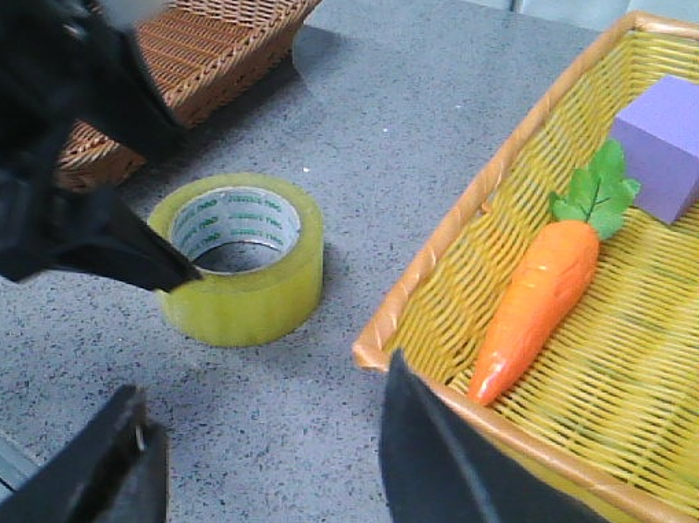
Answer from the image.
Which side of the roll located at [249, 308] is the toy carrot located at [554, 273] not on, right or left?
left
To slide the yellow basket located at [599, 419] away from the centre of the photo, which side of it should I push, left or right?
left
Is it true or false that the roll located at [249, 308] lies on the side of the purple block located at [658, 129] opposite the left?
false
